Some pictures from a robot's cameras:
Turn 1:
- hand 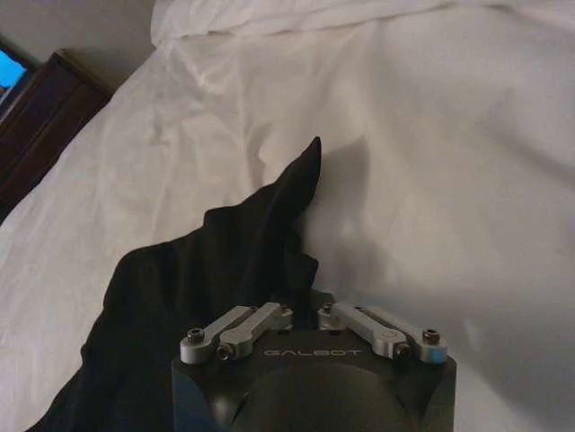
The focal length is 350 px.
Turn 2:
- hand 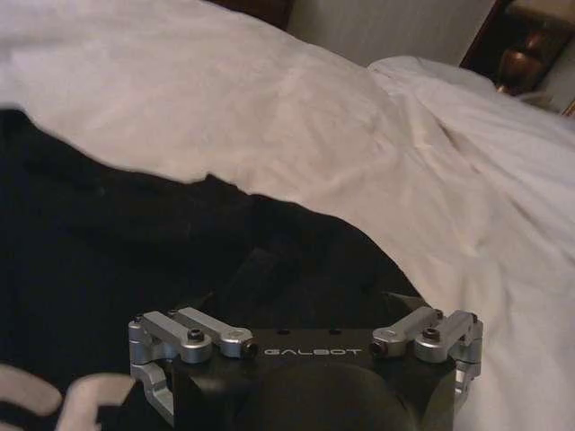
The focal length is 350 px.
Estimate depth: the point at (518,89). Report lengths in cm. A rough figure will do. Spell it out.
one hundred ninety-nine centimetres
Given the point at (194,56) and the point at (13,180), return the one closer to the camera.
the point at (13,180)
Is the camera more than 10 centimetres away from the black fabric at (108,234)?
yes
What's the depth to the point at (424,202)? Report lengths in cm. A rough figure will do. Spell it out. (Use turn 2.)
forty-five centimetres
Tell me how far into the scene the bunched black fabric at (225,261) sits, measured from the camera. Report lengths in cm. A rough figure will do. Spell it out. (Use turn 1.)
twenty-nine centimetres
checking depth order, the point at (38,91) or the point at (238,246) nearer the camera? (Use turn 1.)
the point at (238,246)
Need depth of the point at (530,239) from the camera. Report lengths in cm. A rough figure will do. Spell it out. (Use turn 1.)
sixteen centimetres
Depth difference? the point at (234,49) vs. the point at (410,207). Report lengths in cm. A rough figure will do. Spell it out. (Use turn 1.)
forty-three centimetres
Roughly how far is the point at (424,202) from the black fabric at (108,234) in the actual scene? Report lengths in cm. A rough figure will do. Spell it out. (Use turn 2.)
thirty-seven centimetres
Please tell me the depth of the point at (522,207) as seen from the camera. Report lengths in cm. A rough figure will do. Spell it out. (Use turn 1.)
seventeen centimetres
